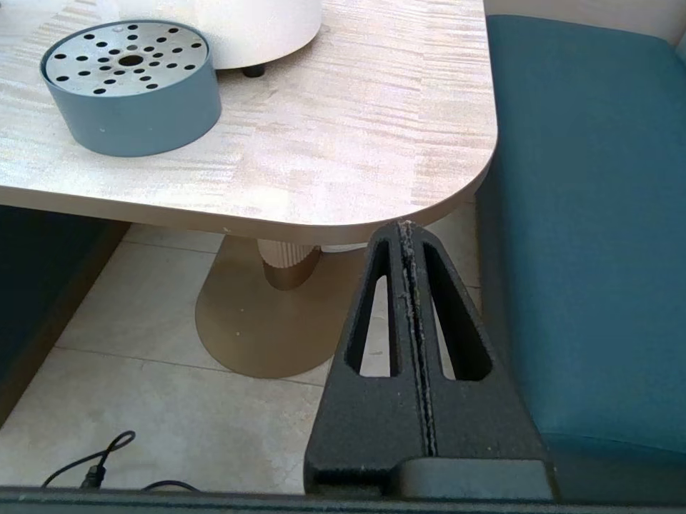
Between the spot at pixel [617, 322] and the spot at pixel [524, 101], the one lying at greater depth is the spot at pixel [524, 101].
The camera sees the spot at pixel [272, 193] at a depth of 0.316m.
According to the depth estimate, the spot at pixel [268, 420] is 0.896m from the camera.
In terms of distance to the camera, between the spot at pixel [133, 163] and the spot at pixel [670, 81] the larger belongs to the spot at pixel [670, 81].
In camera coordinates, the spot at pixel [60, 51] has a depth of 0.350m.
